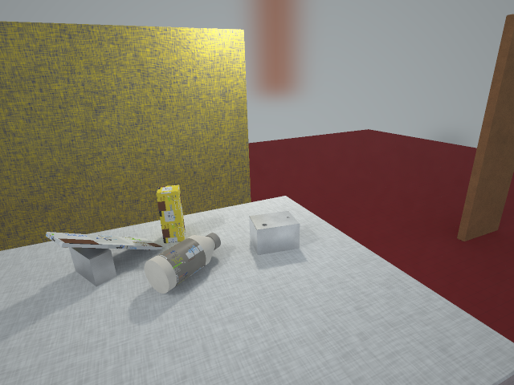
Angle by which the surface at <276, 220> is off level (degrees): 0
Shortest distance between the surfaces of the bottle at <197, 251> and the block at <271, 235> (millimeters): 64
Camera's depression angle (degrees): 20
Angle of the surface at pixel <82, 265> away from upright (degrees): 0
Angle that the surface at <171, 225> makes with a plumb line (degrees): 0
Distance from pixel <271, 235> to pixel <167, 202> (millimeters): 210
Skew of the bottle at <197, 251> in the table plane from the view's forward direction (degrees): 35
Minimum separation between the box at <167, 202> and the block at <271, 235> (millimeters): 134
